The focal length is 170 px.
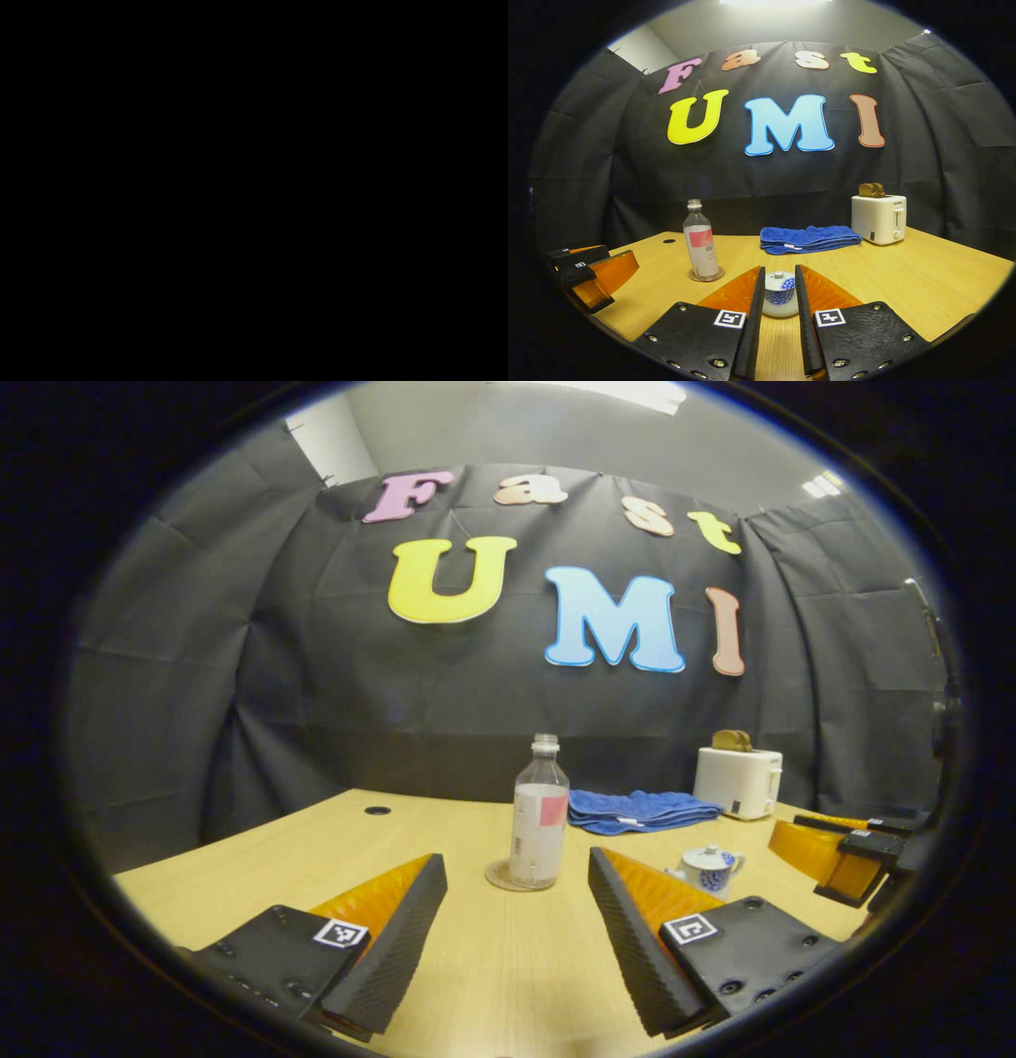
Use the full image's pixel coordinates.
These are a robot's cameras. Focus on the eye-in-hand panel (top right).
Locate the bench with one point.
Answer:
(915, 280)

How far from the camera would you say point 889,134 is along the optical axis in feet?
2.018

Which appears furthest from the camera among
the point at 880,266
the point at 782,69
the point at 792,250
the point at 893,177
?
the point at 782,69

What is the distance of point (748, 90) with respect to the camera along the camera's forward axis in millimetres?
713

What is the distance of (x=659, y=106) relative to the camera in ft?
2.481

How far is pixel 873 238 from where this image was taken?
1.412 feet

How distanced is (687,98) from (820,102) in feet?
2.259

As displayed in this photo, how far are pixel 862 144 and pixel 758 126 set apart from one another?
0.480m

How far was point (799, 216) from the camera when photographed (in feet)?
2.245

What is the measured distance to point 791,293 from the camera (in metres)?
0.190

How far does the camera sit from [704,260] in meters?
0.316

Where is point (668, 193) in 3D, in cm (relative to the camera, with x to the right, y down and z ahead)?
(-46.6, 1.3, 75.5)

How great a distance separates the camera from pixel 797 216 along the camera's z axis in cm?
68.5

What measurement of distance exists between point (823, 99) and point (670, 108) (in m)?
0.795

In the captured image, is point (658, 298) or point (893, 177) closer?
point (658, 298)

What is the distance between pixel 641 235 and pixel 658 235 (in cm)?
12.8

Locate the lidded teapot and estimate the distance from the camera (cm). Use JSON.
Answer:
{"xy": [779, 294], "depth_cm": 18.6}

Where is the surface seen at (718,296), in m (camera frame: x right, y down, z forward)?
(-0.030, 0.076, 0.084)
